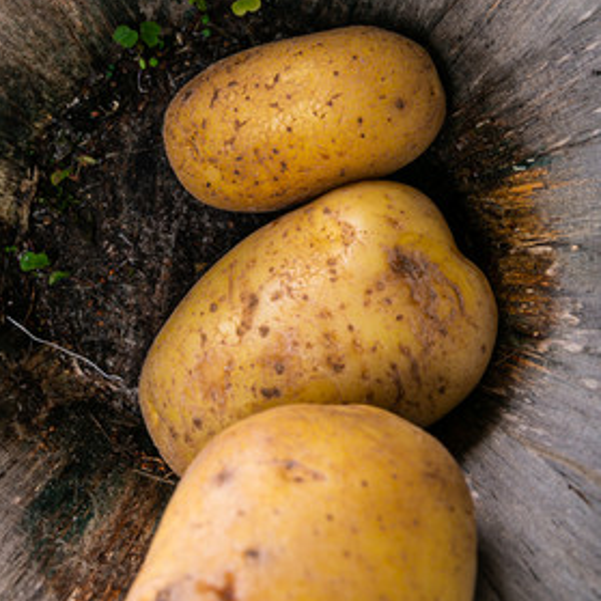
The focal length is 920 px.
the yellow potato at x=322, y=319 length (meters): 0.088
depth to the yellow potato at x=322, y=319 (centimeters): 22.1
